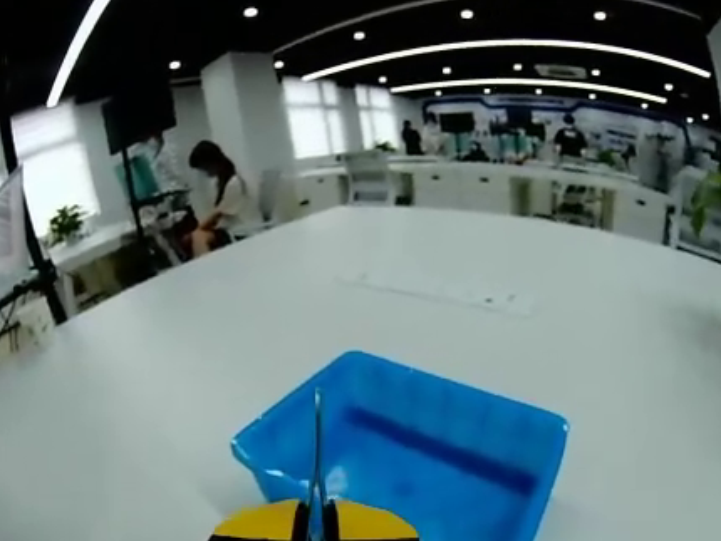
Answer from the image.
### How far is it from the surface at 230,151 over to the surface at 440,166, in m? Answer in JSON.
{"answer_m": 2.674}

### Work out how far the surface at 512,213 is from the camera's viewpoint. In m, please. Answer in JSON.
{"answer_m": 2.471}

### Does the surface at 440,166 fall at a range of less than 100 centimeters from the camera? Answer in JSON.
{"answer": false}

